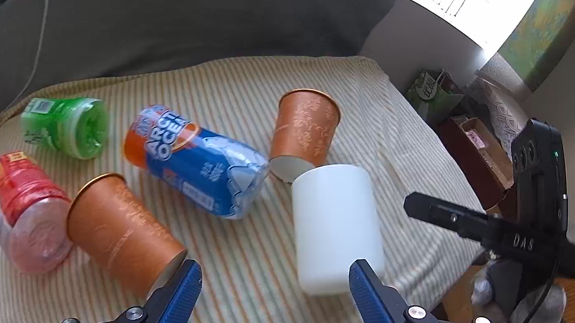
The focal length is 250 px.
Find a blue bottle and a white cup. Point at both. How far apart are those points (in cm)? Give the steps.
Blue bottle: at (200, 168), depth ≈ 18.0 cm
White cup: at (337, 229), depth ≈ 17.0 cm
Gap across the image ≈ 11.0 cm
Depth gap = 18.0 - 17.0 = 1.0 cm
Total distance = sqrt(gap across the image^2 + depth gap^2) = sqrt(11.0^2 + 1.0^2) = 11.0 cm
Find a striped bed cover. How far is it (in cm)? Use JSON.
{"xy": [240, 313], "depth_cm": 18.7}
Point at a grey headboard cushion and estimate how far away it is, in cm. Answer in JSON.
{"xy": [160, 11], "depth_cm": 25.2}
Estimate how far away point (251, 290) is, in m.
0.198
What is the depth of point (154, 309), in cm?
6.9
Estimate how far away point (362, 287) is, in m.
0.095
